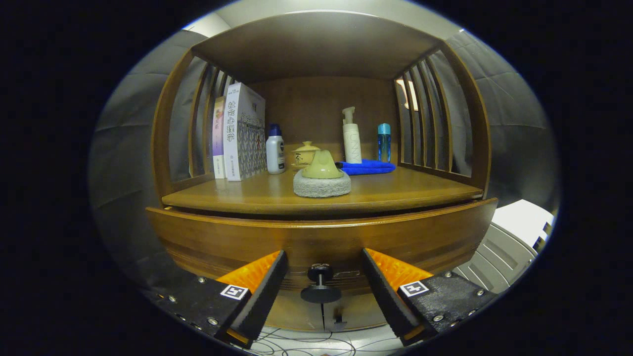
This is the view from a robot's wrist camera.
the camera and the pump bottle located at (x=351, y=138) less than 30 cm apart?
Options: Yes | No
No
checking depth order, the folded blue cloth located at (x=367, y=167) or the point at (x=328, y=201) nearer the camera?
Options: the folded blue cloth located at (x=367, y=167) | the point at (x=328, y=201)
the point at (x=328, y=201)
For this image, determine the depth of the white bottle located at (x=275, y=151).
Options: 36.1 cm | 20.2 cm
36.1 cm
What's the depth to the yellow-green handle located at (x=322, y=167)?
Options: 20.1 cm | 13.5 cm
20.1 cm
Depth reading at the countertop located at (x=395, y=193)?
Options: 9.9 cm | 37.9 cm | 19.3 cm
19.3 cm
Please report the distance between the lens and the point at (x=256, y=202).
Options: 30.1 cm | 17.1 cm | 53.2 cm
17.1 cm
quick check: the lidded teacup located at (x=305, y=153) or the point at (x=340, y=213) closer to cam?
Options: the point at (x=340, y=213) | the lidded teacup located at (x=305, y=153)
the point at (x=340, y=213)
